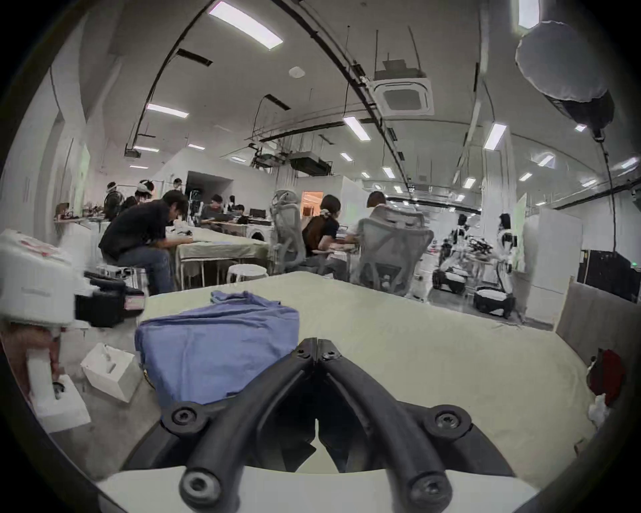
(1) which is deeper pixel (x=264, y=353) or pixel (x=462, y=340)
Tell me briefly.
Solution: Pixel (x=462, y=340) is further away.
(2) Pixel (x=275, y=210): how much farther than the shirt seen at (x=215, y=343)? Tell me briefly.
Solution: Around 45.6 in deeper.
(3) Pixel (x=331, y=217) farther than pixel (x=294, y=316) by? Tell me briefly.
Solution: 41.7 in, approximately.
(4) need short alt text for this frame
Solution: A wrist camera view of a black gripper over a covered table, with people working in a large white room behind it.
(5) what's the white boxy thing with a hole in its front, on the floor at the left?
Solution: It looks like a tissue box.
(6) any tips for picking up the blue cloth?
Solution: Pinch a raised fold near its edge and lift slowly so it doesn't drag or snag on the table cover.
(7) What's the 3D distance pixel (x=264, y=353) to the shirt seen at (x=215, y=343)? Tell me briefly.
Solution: Around 5.9 in, point to point.
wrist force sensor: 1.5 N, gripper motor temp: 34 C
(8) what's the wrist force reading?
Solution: 1.5 N
